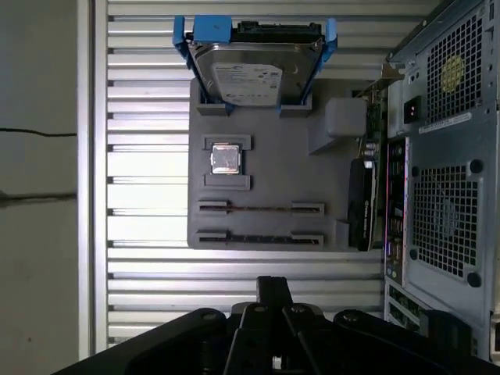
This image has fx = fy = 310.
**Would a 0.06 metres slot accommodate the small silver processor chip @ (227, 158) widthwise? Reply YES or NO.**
YES

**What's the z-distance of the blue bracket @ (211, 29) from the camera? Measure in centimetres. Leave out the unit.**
21.5

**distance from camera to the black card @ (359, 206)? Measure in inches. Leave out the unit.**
11.9

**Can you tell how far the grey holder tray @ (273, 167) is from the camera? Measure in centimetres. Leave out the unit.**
36.6

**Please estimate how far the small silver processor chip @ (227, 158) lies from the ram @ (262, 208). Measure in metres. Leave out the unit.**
0.070

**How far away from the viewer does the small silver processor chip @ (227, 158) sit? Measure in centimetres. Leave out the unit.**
35.5

